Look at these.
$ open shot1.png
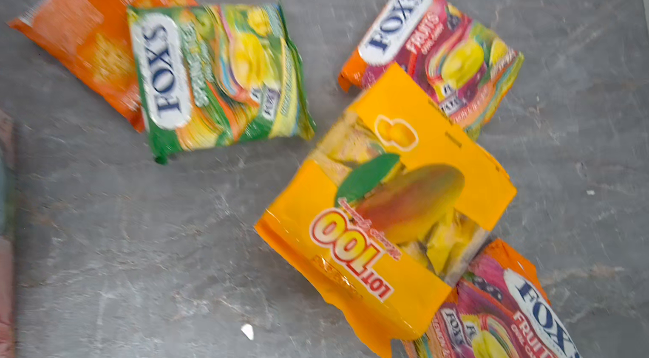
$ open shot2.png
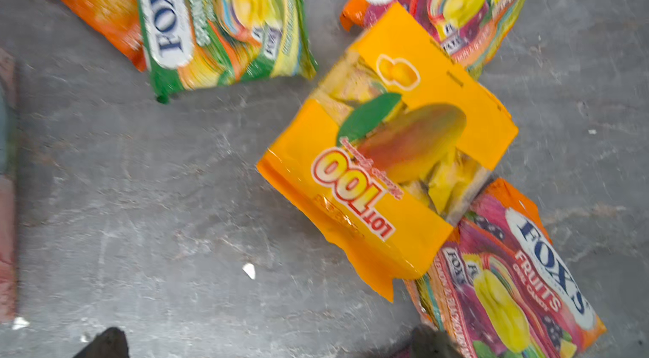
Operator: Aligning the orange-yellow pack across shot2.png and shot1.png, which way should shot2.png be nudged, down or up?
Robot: down
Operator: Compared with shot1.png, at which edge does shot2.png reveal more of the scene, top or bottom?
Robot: bottom
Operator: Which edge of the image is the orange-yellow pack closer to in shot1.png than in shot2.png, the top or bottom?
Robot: bottom
